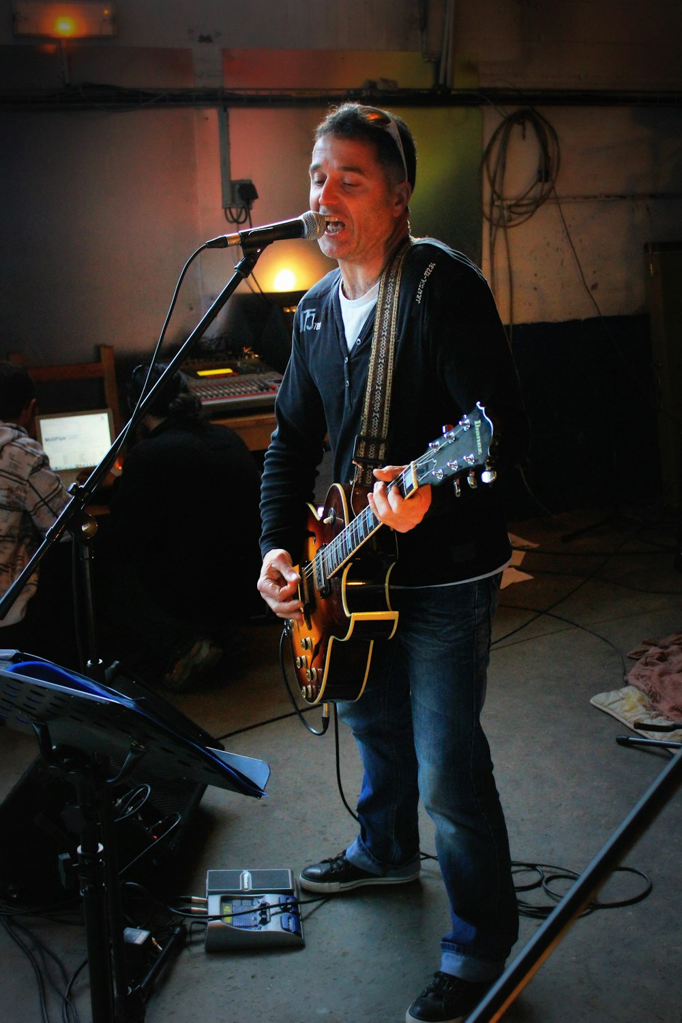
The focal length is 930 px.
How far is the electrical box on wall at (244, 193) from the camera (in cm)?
453.9
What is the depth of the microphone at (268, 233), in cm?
176.8
